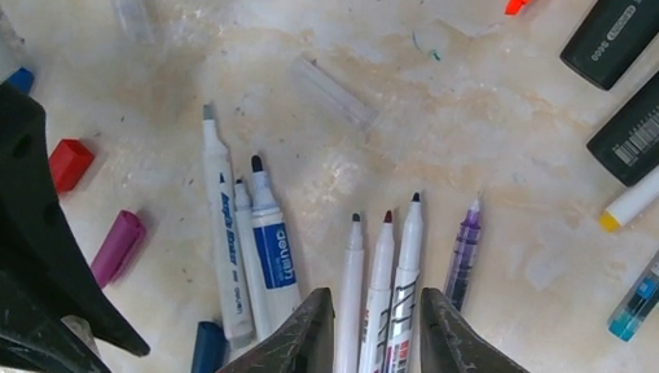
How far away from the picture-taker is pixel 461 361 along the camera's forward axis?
3.53 inches

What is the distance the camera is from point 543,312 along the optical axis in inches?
9.03

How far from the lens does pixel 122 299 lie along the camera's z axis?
0.949 ft

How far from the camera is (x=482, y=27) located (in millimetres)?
230

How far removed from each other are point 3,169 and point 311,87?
0.12 m

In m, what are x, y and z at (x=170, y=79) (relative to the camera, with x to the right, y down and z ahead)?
(-0.073, -0.049, 0.273)

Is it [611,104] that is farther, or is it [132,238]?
[132,238]

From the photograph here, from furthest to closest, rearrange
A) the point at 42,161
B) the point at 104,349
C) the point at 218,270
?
the point at 104,349 > the point at 218,270 > the point at 42,161

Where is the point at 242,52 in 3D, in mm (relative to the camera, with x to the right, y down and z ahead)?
(-38, -60, 262)

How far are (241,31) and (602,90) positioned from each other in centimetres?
15.7

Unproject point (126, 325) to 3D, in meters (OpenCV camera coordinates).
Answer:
(-0.077, 0.053, 0.220)

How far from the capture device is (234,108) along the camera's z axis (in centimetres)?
26.5

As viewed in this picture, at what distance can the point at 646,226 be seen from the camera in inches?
8.47

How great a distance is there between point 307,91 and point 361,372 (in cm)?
12.6

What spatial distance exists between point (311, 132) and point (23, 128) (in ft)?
0.40

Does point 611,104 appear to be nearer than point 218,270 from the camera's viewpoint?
Yes

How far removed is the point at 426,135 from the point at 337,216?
0.177ft

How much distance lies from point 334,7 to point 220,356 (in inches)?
6.70

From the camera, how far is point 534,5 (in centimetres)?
22.4

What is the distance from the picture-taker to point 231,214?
10.29 inches

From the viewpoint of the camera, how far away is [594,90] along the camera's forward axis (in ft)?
0.72

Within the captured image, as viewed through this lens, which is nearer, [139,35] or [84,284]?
[84,284]

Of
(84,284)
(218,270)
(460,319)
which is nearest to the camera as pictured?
(460,319)
